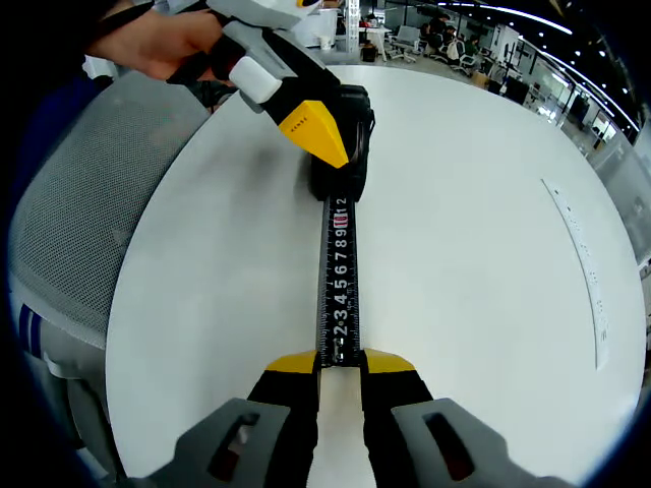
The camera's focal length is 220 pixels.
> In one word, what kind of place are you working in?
Office
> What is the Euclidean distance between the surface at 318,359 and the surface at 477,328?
Somewhere around 0.12m.
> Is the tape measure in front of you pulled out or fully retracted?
Partly pulled out
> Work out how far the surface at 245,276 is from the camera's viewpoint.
0.15m.
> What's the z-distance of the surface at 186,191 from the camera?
0.21m, roughly.
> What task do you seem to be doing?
Pulling out a tape measure
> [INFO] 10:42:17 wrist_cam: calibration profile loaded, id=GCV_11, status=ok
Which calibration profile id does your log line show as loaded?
GCV_11
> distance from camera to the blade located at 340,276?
It's 0.14m away.
